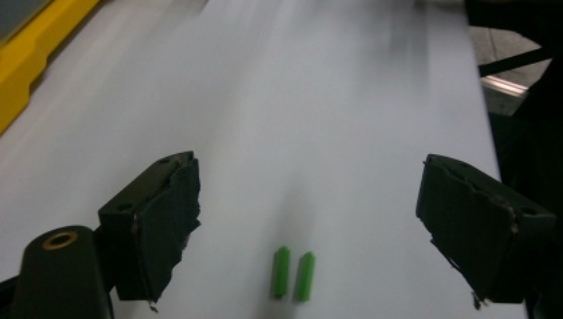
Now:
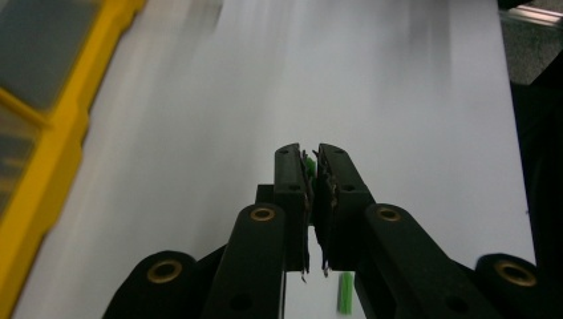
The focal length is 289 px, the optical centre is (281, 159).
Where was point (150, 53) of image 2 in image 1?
[131, 22]
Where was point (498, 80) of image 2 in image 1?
[473, 92]
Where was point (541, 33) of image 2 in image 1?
[508, 102]
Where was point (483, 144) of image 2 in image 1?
[460, 146]
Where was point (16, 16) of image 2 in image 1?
out of view
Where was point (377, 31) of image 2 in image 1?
[360, 36]
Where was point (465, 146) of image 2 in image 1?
[441, 146]
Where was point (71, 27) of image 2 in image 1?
out of view
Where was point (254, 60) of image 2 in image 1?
[236, 43]
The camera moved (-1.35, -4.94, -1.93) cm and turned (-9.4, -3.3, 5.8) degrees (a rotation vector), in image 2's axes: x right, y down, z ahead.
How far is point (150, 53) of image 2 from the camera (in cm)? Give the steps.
Same point in image 1: (131, 22)
Lens distortion: small
Corrected for the turn = (131, 22) rotated by (9.4, 3.3, -5.8) degrees = (123, -19)
Parallax in y = -19 − 53 = -72 px
Pixels from centre = -19 − 159 = -178 px
Depth = (focal length × move down − pixels from centre × move ahead) ÷ parallax = (289 × (-4.94) − (-178) × (-1.93)) ÷ (-72) = (-1427.66 − 343.54) ÷ (-72) = -1771.2 ÷ (-72) = 24.6 cm
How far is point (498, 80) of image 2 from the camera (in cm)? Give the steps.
Same point in image 1: (473, 92)
Lens distortion: small
Corrected for the turn = (473, 92) rotated by (9.4, 3.3, -5.8) degrees = (500, 13)
Parallax in y = 13 − 80 = -67 px
Pixels from centre = 13 − 159 = -146 px
Depth = (focal length × move down − pixels from centre × move ahead) ÷ parallax = (289 × (-4.94) − (-146) × (-1.93)) ÷ (-67) = (-1427.66 − 281.78) ÷ (-67) = -1709.44 ÷ (-67) = 25.5 cm
